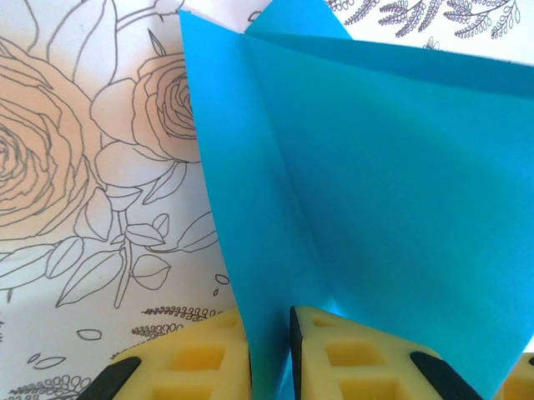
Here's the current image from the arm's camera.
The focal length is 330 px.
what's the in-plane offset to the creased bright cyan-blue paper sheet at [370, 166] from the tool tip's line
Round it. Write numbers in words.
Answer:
right two centimetres, up five centimetres
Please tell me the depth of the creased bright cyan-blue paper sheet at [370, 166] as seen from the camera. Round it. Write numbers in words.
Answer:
seven centimetres
